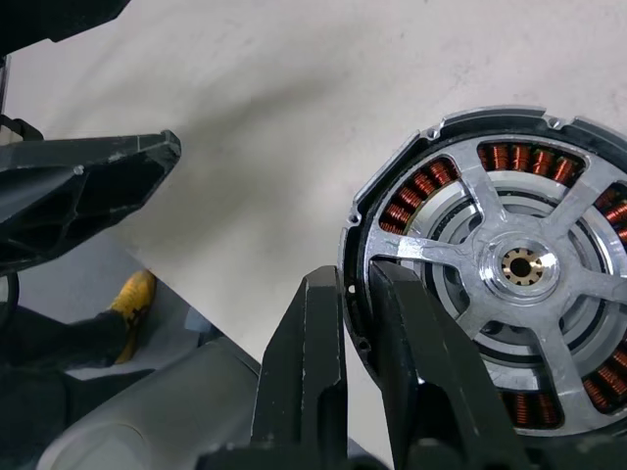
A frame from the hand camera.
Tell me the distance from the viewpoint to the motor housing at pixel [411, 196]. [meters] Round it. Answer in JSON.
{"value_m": 0.10}
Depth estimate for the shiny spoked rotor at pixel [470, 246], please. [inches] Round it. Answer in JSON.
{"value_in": 4}
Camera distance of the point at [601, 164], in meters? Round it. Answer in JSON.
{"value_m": 0.09}
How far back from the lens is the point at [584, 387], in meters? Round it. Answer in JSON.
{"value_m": 0.08}
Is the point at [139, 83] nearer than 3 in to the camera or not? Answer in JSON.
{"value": false}
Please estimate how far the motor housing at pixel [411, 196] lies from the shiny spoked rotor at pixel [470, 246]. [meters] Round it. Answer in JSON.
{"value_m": 0.02}
